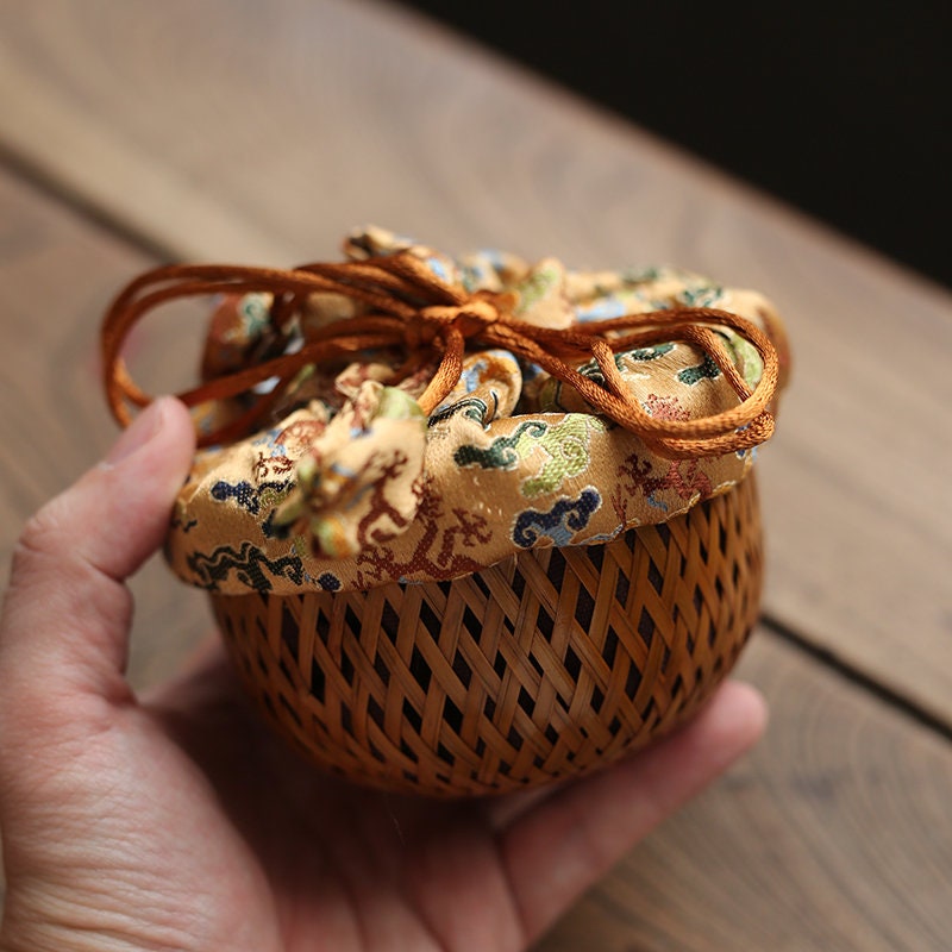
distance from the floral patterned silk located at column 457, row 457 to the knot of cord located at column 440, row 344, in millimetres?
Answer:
34
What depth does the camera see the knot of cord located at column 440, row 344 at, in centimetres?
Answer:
30.8
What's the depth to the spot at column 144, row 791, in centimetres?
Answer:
32.3
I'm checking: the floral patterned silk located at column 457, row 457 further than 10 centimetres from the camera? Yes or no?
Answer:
yes
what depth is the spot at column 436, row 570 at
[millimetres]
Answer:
285
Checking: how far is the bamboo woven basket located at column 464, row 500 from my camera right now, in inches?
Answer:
11.1
